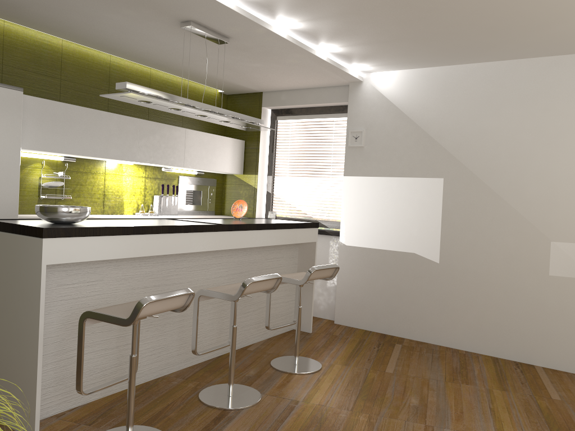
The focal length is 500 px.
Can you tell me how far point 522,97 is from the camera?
14.8 ft

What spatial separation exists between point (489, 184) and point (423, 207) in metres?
0.67

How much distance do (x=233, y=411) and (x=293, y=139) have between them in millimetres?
3785

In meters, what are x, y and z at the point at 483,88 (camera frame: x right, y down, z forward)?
(1.85, -1.20, 4.70)

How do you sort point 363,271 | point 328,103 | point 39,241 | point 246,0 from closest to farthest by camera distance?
point 39,241, point 246,0, point 363,271, point 328,103

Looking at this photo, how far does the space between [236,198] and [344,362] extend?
2.90 meters

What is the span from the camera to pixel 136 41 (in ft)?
14.4

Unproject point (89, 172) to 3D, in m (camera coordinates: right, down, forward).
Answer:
(-1.94, -0.42, 4.87)

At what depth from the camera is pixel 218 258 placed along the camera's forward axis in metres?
4.11

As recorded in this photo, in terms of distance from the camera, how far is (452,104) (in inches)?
191

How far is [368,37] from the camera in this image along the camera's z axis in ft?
13.7

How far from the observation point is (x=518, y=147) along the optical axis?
4.54 meters

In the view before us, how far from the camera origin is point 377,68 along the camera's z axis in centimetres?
512

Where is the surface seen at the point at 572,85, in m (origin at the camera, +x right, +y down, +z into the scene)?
(2.46, -1.12, 4.31)

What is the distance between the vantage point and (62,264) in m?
2.93

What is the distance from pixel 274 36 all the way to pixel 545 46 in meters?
2.25

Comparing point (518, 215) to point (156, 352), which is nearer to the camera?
point (156, 352)

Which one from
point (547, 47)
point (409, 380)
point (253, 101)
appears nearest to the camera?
point (409, 380)

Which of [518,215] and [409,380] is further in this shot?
[518,215]

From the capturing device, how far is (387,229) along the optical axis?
5213 millimetres

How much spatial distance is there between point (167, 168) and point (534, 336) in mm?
4079

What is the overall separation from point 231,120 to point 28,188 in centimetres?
190

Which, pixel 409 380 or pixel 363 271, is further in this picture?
pixel 363 271
